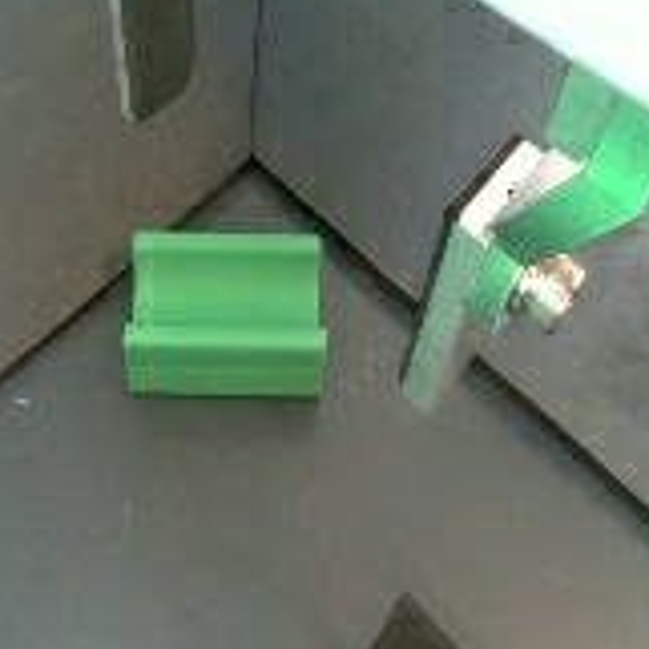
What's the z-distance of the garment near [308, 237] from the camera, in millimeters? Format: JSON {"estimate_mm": null}
Find the floor and give the pixel. Format: JSON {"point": [98, 586]}
